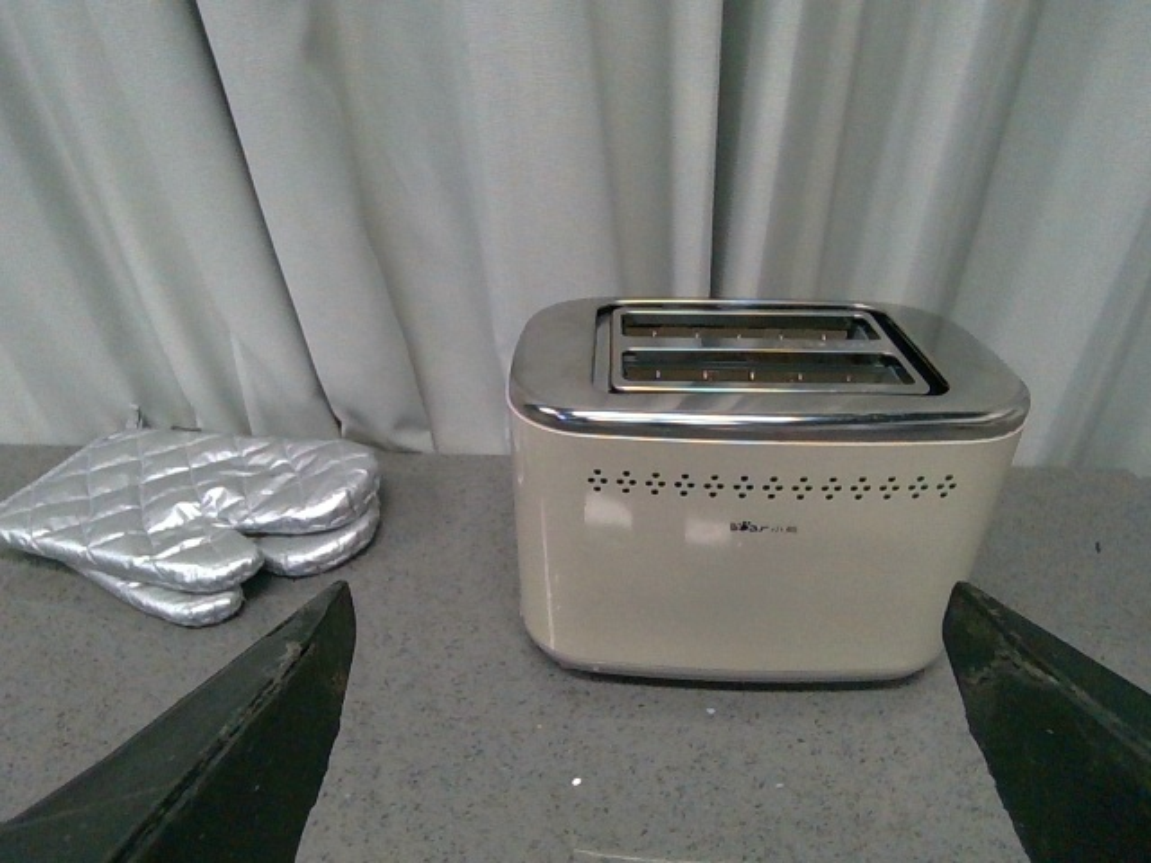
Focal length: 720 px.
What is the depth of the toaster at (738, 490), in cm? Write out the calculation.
Physical size ≈ 23.0 cm
Edges: (515, 486), (997, 495)
Size in pixels = sqrt((997 - 515)^2 + (495 - 486)^2) = 482 px
Distance = focal length * physical size / size in pixels = 720 * 23.0 / 482 = 34.4 cm
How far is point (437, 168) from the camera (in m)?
0.53
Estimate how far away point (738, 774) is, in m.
0.36
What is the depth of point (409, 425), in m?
0.61
